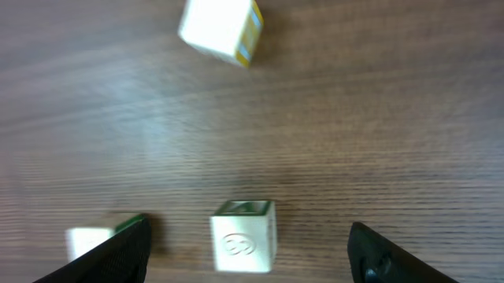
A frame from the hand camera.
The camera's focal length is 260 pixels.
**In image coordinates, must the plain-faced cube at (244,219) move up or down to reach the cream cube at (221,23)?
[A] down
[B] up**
B

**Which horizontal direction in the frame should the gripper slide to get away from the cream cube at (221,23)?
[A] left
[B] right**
B

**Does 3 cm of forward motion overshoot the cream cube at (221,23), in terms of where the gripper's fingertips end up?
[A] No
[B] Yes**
A

